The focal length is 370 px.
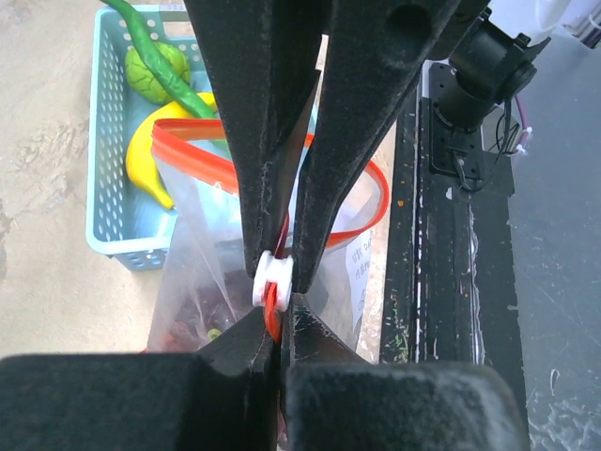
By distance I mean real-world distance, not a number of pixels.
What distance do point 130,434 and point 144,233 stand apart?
14.62 inches

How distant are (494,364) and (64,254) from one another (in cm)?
43.7

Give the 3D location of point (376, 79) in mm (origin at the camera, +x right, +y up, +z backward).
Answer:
(12, 26, -63)

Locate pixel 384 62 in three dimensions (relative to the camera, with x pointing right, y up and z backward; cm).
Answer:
(1.3, 2.8, -6.0)

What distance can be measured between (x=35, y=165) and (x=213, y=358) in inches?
16.80

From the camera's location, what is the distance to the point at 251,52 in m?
0.064

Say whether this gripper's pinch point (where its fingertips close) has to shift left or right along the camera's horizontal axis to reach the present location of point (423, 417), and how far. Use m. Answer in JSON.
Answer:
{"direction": "right", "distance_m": 0.018}

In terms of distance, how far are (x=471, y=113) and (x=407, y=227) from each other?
173 millimetres

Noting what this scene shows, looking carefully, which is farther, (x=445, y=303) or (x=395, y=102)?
(x=445, y=303)

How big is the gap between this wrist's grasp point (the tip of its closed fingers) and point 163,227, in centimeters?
26.5

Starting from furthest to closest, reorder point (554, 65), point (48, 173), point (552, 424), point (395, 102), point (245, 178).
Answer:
1. point (554, 65)
2. point (48, 173)
3. point (552, 424)
4. point (245, 178)
5. point (395, 102)

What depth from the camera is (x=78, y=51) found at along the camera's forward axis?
0.467 metres

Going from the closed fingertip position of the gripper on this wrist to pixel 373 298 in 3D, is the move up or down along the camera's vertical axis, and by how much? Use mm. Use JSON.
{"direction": "down", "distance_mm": 48}

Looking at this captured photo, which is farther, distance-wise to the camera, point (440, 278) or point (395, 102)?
point (440, 278)

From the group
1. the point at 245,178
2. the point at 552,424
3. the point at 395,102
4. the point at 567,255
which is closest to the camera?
the point at 395,102

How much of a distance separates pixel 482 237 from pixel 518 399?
0.172 metres

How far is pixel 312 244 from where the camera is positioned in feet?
0.321

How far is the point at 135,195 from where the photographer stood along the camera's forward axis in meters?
0.383

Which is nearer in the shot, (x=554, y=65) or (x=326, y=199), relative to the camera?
(x=326, y=199)

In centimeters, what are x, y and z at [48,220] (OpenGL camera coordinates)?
(-25.9, 0.8, -36.4)

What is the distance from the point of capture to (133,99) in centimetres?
43.2

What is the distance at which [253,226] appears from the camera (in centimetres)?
9.7

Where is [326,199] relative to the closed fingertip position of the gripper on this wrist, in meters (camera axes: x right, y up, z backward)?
(0.013, 0.032, 0.063)

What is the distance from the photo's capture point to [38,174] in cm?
38.4

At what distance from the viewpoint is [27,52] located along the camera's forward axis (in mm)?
454

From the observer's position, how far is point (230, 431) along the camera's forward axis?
0.165 feet

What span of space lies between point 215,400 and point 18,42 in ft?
1.981
